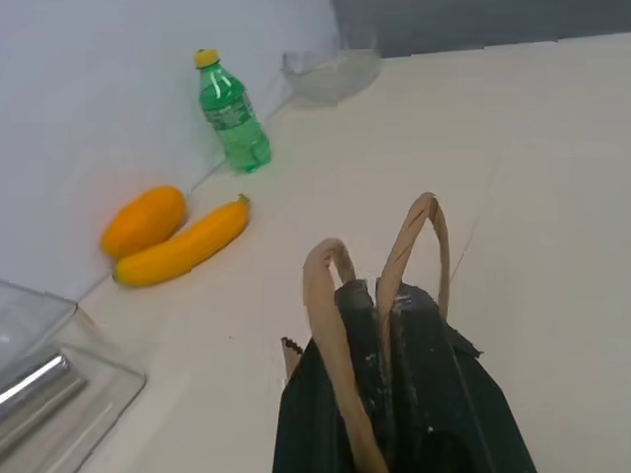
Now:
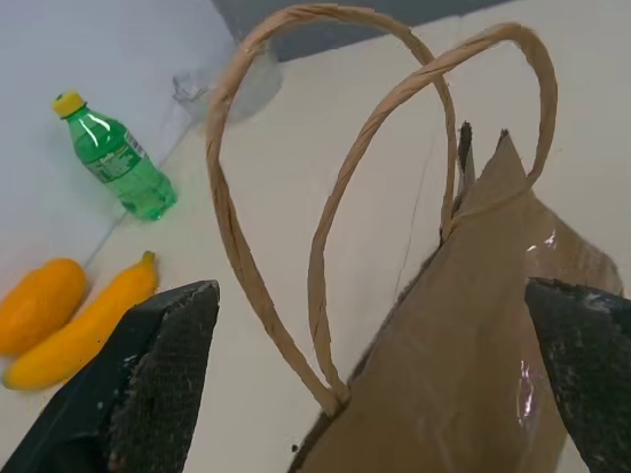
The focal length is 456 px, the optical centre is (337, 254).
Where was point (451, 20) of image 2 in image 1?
[548, 44]
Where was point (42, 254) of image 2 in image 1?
[154, 181]
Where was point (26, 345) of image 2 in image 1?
[131, 250]
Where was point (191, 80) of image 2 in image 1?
[298, 60]
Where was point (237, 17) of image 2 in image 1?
[348, 10]
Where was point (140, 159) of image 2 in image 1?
[249, 117]
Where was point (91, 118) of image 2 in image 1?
[219, 73]
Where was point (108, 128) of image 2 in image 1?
[229, 85]
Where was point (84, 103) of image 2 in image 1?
[218, 60]
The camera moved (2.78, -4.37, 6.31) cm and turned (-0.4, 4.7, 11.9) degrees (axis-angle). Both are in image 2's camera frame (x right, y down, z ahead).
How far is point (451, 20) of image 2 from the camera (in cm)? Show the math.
Match in image 1: (548, 44)
Lens distortion: small
Corrected for the turn = (548, 44) rotated by (0.4, -4.7, -11.9) degrees = (459, 12)
Shift in x = 459 - 451 = 8 px, too small to triangulate
Depth ≈ 58.7 cm
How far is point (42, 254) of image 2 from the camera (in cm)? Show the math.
Match in image 1: (154, 181)
Lens distortion: small
Corrected for the turn = (154, 181) rotated by (0.4, -4.7, -11.9) degrees = (97, 220)
Shift in x = 97 - 42 = 55 px
Pixels from centre = 97 - 337 = -240 px
Depth = (focal length * move right - pixels from centre * move ahead) / shift = (456 * 2.78 - (-240) * 6.31) / 55 = (1267.68 - (-1514.4)) / 55 = 2782.08 / 55 = 50.6 cm
